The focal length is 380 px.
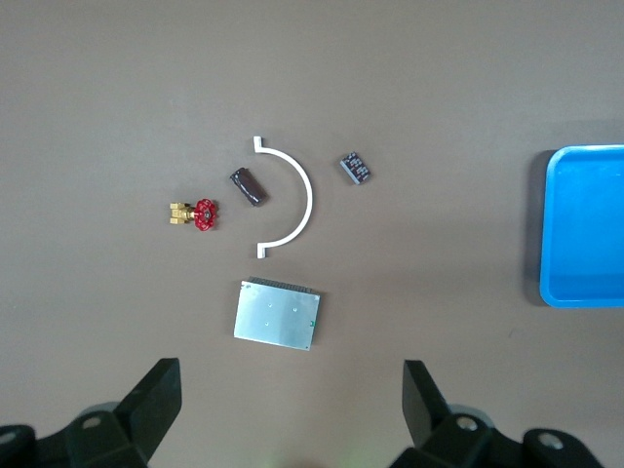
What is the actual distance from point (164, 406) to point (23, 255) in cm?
69.3

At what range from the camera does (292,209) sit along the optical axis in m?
0.638

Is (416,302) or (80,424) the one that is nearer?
(80,424)

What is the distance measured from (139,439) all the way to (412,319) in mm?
594

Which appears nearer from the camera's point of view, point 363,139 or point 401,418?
point 363,139

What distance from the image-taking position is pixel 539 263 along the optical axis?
644mm

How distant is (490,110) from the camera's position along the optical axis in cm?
60.9

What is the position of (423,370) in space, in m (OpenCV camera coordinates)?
(0.040, 0.049, 0.139)

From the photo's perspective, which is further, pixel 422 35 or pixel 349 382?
pixel 349 382

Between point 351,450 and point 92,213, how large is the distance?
0.633 metres

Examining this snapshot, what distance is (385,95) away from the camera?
608 millimetres

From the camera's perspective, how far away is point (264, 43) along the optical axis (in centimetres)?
60.1

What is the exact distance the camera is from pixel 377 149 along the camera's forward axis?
62.1 cm

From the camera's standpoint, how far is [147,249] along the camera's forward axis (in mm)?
652

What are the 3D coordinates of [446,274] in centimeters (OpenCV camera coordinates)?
(22.5, 6.2, 64.9)

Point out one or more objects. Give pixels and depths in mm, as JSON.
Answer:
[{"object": "capacitor", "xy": [248, 187], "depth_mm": 608}]

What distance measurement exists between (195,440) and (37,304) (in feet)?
1.239

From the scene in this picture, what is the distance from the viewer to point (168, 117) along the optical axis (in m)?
0.619
